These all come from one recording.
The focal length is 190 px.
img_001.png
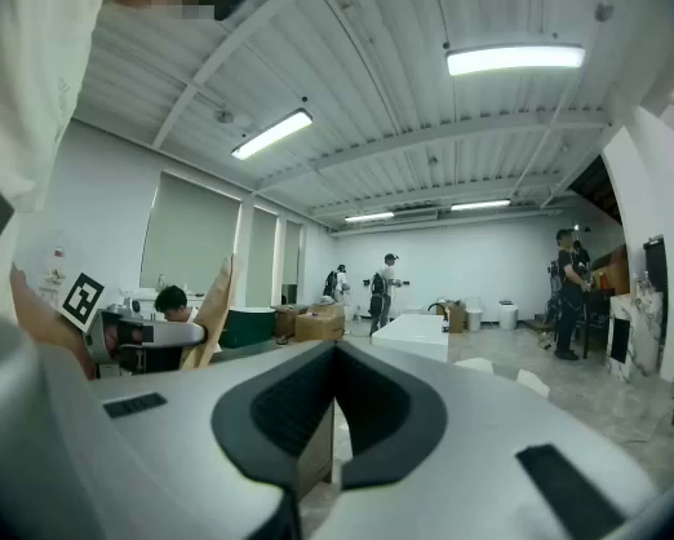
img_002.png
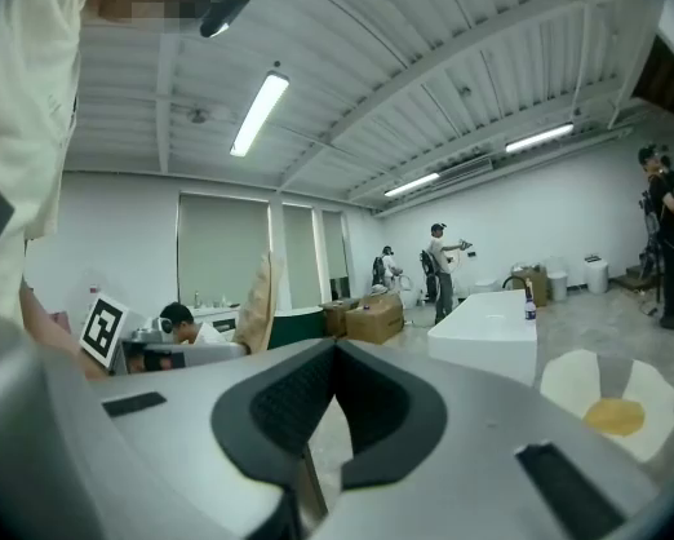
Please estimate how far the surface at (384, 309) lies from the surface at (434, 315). about 145 centimetres
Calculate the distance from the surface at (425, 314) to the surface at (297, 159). about 393 centimetres
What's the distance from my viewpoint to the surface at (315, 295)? about 426 centimetres
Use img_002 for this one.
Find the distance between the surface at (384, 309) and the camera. about 303 centimetres
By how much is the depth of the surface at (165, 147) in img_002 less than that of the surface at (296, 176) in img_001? 135 centimetres
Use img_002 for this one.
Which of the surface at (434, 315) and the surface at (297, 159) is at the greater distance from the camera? the surface at (434, 315)
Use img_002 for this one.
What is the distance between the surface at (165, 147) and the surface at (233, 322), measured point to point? about 248 centimetres
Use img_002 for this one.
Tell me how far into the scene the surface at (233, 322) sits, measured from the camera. about 245 centimetres
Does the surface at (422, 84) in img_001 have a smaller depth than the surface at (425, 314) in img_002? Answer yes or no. yes
